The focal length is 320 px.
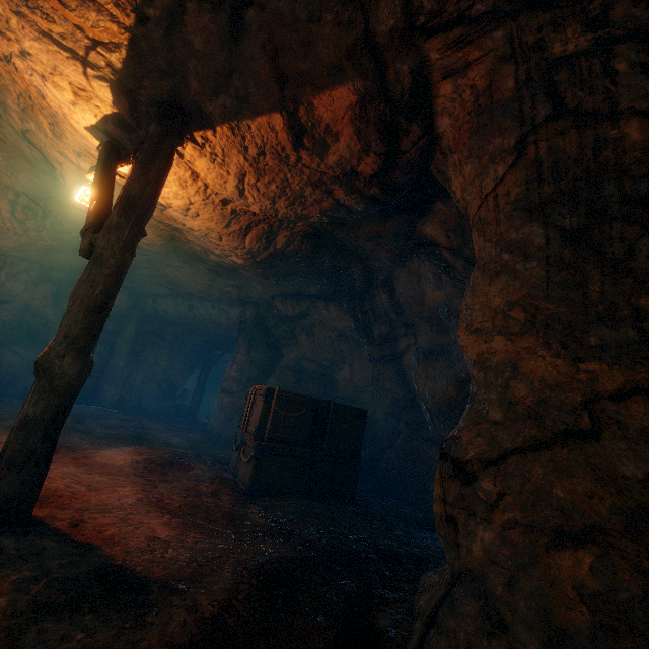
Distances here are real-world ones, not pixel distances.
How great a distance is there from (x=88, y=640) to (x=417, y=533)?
4.65m

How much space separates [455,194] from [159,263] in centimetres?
988

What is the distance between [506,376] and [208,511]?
3.78 metres

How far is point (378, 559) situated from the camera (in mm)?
3553

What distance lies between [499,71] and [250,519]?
5.44 metres

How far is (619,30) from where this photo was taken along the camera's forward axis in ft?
7.69

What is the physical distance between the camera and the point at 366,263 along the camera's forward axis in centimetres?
801

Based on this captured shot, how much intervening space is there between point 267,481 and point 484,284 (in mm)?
4400

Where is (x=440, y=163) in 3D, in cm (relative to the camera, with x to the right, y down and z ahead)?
(144, -199, 401)

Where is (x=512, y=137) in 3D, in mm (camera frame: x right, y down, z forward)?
(1602, -1593, 2764)

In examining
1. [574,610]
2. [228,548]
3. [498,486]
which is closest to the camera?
[574,610]

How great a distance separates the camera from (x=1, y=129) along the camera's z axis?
592 centimetres

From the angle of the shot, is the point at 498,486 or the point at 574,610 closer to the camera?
the point at 574,610

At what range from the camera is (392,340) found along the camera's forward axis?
30.8 feet

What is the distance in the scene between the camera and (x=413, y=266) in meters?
7.39

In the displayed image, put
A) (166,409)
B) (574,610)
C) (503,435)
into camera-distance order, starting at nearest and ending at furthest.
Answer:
1. (574,610)
2. (503,435)
3. (166,409)

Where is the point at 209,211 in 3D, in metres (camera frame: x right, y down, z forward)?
(-2.16, -2.12, 6.09)

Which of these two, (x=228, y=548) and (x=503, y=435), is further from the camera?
(x=228, y=548)

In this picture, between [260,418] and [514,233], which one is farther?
[260,418]

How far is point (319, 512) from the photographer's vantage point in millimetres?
4797

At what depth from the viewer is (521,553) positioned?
1.70 meters

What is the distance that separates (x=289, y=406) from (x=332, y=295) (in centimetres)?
523

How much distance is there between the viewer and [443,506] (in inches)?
93.4
